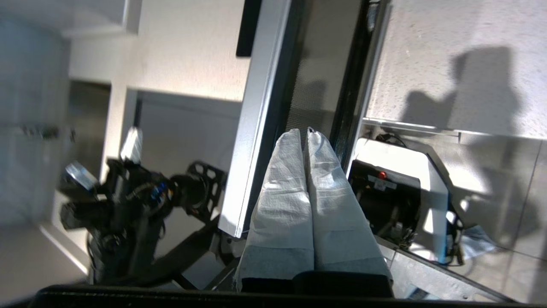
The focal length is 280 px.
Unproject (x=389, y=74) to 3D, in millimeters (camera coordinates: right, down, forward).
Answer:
(184, -130, 442)

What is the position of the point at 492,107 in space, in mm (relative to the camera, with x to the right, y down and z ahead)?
(291, -63, 366)

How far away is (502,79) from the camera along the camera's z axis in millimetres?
360

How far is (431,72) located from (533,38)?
11.4 centimetres

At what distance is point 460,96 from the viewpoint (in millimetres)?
386

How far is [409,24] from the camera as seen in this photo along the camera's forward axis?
1.391 ft

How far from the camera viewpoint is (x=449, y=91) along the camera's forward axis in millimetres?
394

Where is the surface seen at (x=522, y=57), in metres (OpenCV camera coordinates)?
(0.315, -0.123, 0.348)

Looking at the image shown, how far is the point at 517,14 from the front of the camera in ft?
1.152

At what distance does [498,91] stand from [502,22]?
91mm

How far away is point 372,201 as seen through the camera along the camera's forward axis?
1.123 meters

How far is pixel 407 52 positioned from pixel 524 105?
0.167m

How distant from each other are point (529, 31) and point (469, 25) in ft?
0.215

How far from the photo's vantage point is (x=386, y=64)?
0.445m

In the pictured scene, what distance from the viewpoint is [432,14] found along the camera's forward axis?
40.6 cm

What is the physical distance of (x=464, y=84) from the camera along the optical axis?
38.4cm
